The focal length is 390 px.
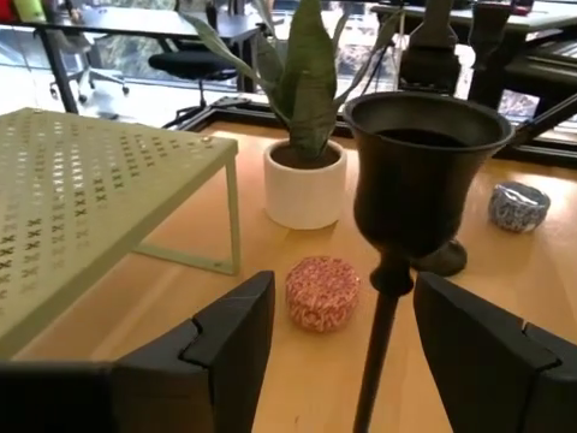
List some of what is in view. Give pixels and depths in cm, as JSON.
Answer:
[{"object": "black candle stick holder", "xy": [406, 199], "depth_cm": 8.3}, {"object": "perforated pale-green metal shelf", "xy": [41, 205], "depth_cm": 22.9}]

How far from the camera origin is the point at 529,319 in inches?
13.10

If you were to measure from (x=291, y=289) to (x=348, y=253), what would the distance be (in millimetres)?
113

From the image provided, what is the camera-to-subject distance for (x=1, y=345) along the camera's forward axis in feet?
0.49

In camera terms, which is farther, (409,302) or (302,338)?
(409,302)

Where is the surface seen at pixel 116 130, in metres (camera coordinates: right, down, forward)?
(-0.140, -0.070, 0.324)

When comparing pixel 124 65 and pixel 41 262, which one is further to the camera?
pixel 124 65

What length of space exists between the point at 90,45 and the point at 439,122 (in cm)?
425.4

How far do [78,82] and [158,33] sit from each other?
1995mm

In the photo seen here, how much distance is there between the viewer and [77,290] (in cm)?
18.0

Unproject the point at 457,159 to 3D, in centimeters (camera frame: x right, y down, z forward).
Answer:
(3.4, -1.2, 7.7)

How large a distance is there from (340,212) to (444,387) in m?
0.39

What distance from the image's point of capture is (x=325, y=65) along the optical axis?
0.34 m

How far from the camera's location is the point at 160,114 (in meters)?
3.24

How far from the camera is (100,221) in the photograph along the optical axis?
21.5 centimetres

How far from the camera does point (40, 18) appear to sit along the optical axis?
83.96 inches

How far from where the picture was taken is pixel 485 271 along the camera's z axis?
386 millimetres

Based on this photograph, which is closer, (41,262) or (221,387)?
(221,387)
